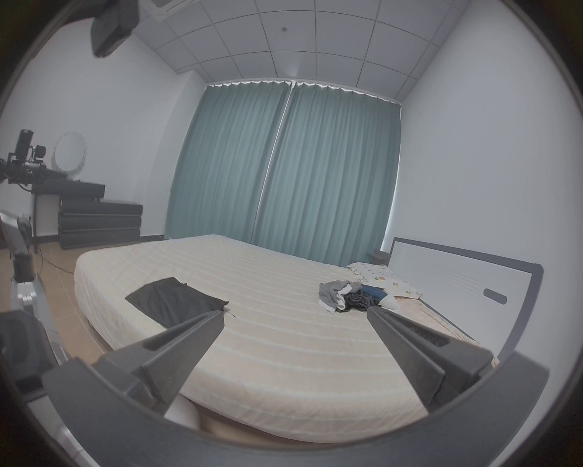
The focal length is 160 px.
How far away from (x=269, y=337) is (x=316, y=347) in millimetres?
154

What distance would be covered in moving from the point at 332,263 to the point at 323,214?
0.63 meters

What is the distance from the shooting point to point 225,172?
206.6 cm

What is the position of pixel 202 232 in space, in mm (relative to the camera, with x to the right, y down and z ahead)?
(-1332, -19, 2182)

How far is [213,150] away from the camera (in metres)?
2.07

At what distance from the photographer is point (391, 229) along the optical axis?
1.72m

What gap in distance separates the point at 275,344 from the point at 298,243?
162.7 cm

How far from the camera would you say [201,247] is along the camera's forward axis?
116.0cm

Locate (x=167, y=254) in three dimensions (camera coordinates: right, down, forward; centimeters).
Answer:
(-76.0, 12.5, 81.3)

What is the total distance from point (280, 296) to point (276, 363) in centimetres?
39.3

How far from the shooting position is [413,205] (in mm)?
1339

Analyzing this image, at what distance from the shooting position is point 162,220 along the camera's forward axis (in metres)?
2.17

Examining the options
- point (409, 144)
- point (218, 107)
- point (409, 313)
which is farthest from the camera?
point (218, 107)

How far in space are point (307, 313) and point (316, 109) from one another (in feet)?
8.00

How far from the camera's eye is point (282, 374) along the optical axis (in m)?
0.31

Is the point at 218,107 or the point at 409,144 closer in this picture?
the point at 409,144

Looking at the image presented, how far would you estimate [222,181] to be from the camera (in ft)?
6.82

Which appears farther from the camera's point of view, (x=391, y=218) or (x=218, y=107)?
(x=218, y=107)

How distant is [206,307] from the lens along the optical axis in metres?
0.48

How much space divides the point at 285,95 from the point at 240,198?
168.4 centimetres

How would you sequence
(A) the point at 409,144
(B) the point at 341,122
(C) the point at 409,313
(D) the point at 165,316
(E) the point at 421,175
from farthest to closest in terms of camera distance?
(B) the point at 341,122
(A) the point at 409,144
(E) the point at 421,175
(C) the point at 409,313
(D) the point at 165,316

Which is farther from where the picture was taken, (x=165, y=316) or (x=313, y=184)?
(x=313, y=184)

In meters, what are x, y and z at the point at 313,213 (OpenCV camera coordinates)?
(0.280, -0.260, 1.972)
